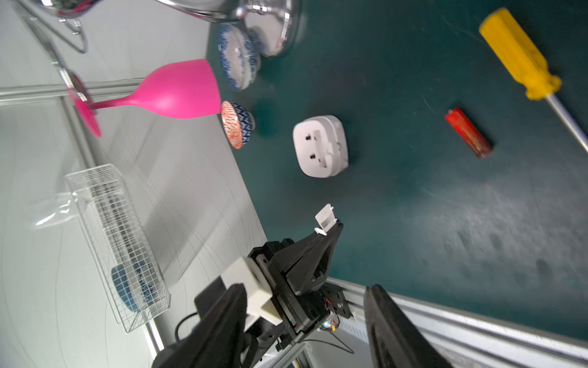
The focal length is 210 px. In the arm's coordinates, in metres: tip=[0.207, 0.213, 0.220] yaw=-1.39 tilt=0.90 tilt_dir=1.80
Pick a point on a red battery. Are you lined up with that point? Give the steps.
Red battery: pixel (480, 146)
Going straight down, the gripper lands at: (465, 167)
Offset right in the image ≈ 0.007 m
Offset up in the image ≈ 0.025 m
Image right, in the arm's axes = (cos(yaw), sin(yaw)) = (cos(-1.39), sin(-1.39)) = (0.180, -0.984)
Image up, in the arm's axes = (-sin(yaw), cos(yaw)) = (0.984, 0.180)
Move = offset right · image right + offset up · image up = 0.007 · (0.180, -0.984) + 0.025 · (0.984, 0.180) = (0.026, -0.002) m
New position = tip + move = (0.207, 0.213) + (0.026, -0.002) = (0.233, 0.211) m
Length of the move = √(0.026² + (-0.002)²) = 0.026 m
Lined up (within 0.02 m)? 0.026 ≥ 0.02, so no
